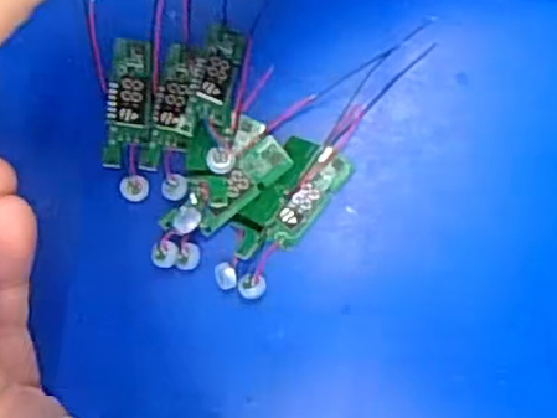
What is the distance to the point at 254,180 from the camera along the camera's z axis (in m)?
0.241

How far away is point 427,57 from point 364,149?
0.038 metres

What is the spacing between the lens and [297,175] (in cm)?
24.1

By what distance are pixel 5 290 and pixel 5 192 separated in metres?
0.023

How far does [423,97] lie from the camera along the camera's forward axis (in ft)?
0.825

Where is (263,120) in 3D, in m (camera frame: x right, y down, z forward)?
(-0.004, -0.028, 0.253)

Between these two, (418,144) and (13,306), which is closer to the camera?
(13,306)

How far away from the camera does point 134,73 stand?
0.836ft

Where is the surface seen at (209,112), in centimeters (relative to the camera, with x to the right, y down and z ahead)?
(-2.1, -2.9, 24.2)

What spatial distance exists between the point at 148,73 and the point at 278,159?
51mm

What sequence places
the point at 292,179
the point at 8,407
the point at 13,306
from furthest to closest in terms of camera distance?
the point at 292,179
the point at 13,306
the point at 8,407

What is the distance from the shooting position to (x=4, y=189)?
0.184 metres

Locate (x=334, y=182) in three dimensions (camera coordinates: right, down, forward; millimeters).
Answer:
(17, -8, 246)

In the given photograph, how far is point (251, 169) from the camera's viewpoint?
0.242 meters

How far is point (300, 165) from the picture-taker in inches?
9.53

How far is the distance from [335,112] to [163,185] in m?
0.058

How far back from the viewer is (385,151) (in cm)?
24.7

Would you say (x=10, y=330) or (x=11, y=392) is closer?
(x=11, y=392)

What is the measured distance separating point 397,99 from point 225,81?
5.5 cm

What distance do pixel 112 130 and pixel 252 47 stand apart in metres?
0.052

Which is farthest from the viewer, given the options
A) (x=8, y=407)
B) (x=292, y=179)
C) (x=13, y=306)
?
(x=292, y=179)

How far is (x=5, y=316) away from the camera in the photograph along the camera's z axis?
0.191 m

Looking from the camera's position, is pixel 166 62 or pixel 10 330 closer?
pixel 10 330
